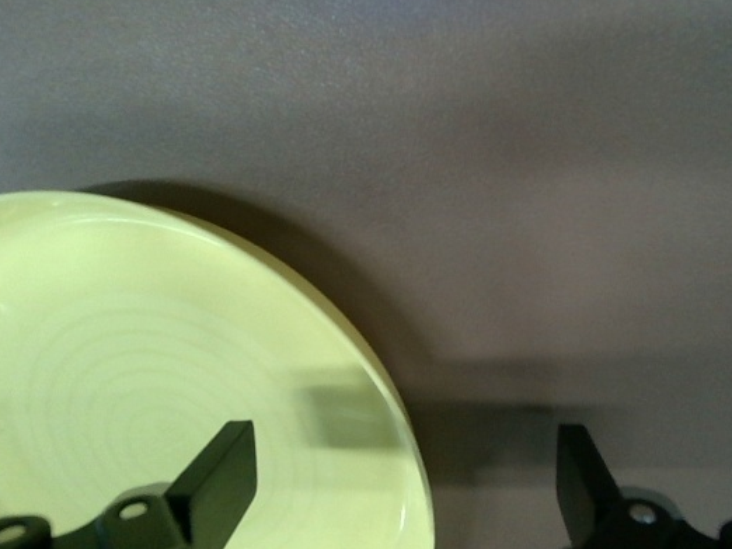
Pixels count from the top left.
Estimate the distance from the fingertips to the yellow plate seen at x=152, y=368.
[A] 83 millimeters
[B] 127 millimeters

[A] 83 millimeters

